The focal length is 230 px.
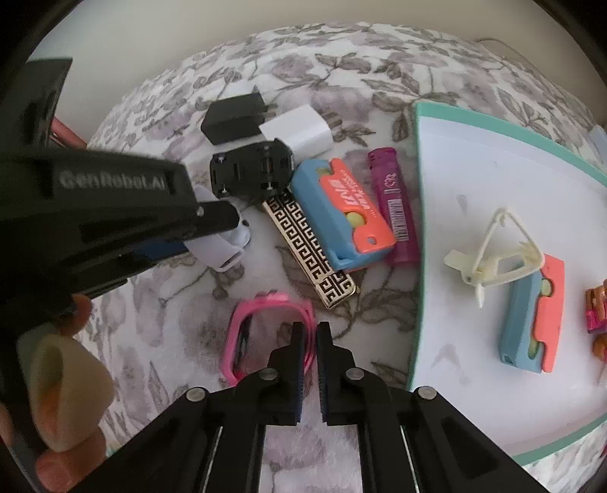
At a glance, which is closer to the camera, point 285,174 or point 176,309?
point 285,174

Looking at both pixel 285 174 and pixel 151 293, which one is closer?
pixel 285 174

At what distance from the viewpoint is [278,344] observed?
138 millimetres

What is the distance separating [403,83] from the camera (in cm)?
16.1

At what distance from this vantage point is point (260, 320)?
144 millimetres

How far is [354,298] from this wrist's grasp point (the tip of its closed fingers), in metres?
0.03

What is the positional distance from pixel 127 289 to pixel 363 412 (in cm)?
23.4

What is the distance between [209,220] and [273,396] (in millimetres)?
86

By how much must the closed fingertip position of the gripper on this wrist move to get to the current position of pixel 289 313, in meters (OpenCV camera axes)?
(-0.012, -0.008, 0.012)

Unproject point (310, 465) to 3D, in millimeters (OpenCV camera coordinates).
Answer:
(2, 131, 113)

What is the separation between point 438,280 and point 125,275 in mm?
181

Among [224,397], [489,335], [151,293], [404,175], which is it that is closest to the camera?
[224,397]

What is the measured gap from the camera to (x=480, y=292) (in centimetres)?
9.7

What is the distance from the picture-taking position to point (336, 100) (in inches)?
6.30

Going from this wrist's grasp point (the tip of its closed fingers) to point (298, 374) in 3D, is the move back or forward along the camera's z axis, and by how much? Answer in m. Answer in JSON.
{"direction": "back", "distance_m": 0.047}

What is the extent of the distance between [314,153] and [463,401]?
193mm

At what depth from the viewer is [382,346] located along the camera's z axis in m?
0.12

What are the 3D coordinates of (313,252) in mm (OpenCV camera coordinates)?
(3, -8, 130)

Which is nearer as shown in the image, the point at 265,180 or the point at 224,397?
the point at 224,397

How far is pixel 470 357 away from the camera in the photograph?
105 millimetres

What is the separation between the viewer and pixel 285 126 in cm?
14.4

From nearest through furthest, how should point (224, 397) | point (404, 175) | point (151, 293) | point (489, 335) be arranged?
point (224, 397)
point (489, 335)
point (404, 175)
point (151, 293)

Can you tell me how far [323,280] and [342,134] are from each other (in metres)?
0.12

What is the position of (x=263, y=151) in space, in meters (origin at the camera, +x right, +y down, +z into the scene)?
(-0.027, -0.071, 0.129)

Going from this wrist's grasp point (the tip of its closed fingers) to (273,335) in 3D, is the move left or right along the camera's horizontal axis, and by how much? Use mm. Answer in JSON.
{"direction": "left", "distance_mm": 22}

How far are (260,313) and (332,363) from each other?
70 millimetres

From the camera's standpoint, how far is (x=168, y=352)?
156 mm
